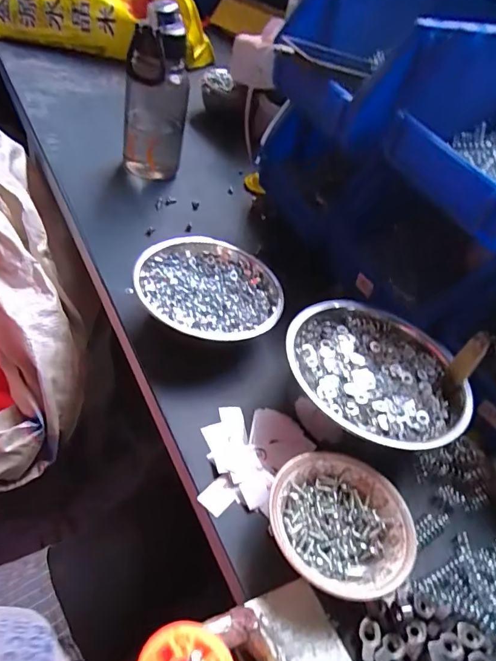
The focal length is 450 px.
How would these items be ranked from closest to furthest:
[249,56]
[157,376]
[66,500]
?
[157,376] → [66,500] → [249,56]

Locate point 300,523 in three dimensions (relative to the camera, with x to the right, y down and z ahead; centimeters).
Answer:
(4.1, 16.6, 35.9)

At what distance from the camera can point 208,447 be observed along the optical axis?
422mm

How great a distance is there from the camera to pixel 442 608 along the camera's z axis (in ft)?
1.165

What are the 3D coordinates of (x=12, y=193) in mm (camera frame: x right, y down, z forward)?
(-329, -180, 619)

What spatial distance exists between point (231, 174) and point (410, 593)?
2.402ft

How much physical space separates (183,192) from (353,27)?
0.318m

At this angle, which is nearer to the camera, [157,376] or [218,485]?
[218,485]

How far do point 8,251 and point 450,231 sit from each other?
22.41 inches

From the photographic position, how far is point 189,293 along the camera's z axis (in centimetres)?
51.6

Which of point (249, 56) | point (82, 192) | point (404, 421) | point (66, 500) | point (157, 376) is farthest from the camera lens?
point (249, 56)

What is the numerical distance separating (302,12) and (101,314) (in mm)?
514

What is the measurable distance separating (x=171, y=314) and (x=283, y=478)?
0.710 feet

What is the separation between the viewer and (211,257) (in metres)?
0.578

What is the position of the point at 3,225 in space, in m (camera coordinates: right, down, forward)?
(-0.325, -0.129, 0.583)

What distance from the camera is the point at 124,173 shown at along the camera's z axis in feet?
2.501

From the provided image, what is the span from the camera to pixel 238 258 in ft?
1.900

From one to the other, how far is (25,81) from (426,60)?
770mm

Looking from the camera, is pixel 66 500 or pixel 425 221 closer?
pixel 425 221

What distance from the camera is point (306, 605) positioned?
1.098 feet

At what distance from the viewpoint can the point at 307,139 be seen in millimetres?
736

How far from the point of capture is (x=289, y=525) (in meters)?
0.351

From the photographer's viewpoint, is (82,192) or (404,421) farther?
(82,192)
